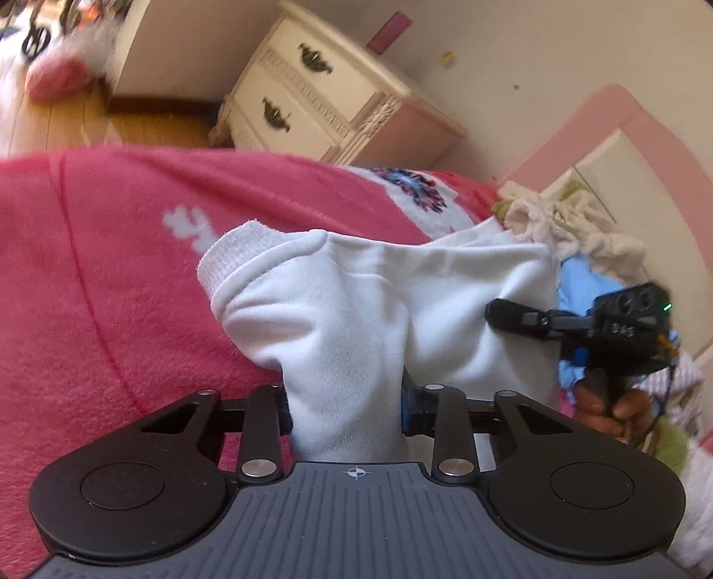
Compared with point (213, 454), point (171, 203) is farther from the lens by nine centimetres.
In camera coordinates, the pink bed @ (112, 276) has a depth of twelve centimetres.
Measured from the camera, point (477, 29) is seventy-nine centimetres away.
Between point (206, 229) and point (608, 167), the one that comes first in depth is point (206, 229).
